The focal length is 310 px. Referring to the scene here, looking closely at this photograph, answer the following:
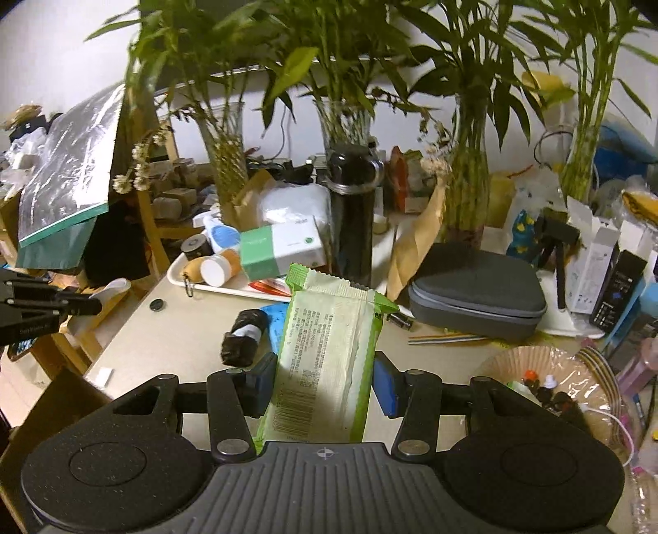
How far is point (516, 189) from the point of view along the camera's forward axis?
0.535m

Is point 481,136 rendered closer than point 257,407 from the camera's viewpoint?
No

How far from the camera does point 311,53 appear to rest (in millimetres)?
333

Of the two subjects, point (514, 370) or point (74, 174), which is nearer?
point (514, 370)

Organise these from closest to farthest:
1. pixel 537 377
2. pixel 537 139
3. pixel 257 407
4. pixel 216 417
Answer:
1. pixel 216 417
2. pixel 257 407
3. pixel 537 377
4. pixel 537 139

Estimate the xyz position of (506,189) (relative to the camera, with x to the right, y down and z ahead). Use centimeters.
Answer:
(43.6, -23.2, 62.8)

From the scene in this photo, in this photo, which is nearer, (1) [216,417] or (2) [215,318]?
(1) [216,417]

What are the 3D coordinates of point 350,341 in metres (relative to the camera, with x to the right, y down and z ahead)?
(0.010, 0.023, 0.129)

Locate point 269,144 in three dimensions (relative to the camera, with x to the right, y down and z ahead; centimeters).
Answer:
(-21.7, -54.8, 109.8)

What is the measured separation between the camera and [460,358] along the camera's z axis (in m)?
0.406

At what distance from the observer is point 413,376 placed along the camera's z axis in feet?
0.315

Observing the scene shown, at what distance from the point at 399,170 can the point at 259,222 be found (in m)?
0.434

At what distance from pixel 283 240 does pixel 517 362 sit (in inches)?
15.92

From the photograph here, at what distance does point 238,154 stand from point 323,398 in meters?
0.603

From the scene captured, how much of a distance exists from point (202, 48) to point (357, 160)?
332 millimetres

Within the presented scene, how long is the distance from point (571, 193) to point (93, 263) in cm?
108.5

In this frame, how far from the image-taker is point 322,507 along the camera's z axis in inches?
1.61

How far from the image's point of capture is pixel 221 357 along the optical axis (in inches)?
17.15

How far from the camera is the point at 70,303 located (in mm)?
224

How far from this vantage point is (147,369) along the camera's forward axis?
0.422 meters

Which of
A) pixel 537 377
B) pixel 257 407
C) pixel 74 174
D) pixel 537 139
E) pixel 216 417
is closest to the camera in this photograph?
pixel 216 417

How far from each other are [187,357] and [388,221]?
49.0 cm

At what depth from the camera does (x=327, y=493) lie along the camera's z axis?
4.4 cm
